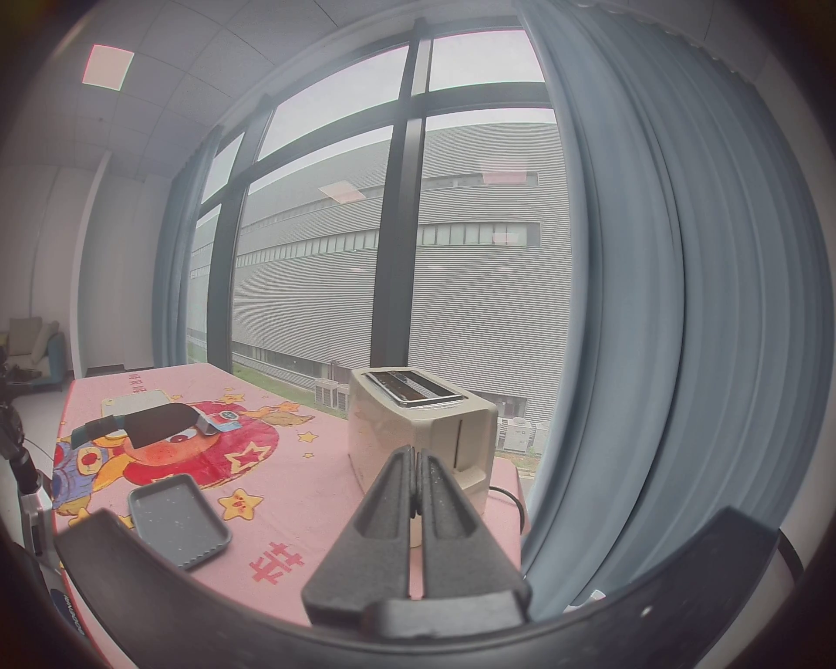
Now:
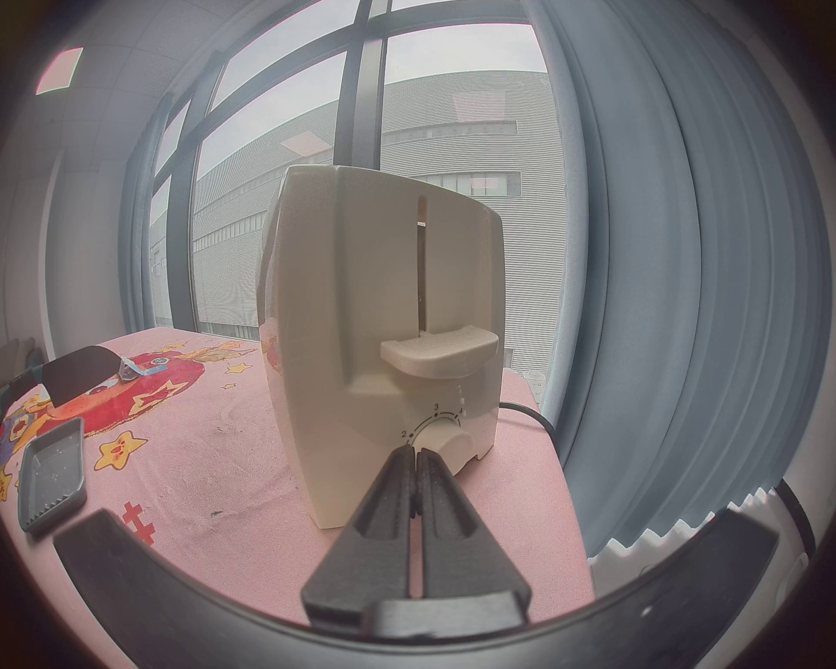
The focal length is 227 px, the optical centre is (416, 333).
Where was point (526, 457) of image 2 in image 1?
[500, 520]
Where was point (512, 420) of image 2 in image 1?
[497, 497]
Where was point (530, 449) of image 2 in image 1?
[503, 516]
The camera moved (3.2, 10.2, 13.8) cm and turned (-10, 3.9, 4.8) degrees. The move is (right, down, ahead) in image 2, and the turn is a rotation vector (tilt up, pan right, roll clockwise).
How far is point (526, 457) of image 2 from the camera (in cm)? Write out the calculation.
In image 1: (500, 520)
Lens distortion: too large to triangulate
Depth by eye ≈ 14.1 cm
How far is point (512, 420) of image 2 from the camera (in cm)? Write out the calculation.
In image 1: (497, 497)
Lens distortion: too large to triangulate
Depth by eye ≈ 18.6 cm
